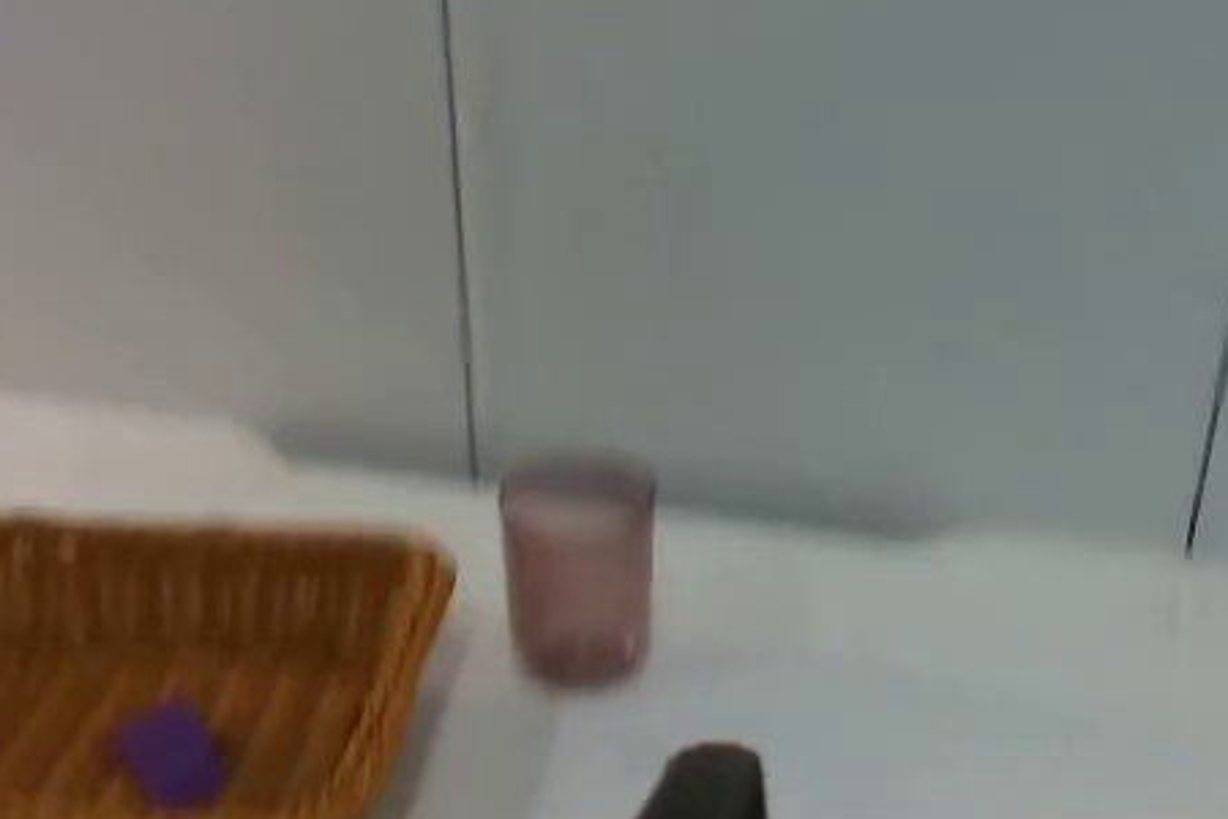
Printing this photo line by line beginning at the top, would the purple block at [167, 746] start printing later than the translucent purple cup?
Yes.

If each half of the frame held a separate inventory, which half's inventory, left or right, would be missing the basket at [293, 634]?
Right.

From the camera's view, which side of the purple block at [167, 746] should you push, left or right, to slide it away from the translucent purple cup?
Right.

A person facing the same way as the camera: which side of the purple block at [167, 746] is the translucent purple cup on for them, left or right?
Right.

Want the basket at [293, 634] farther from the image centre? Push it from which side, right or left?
Right.

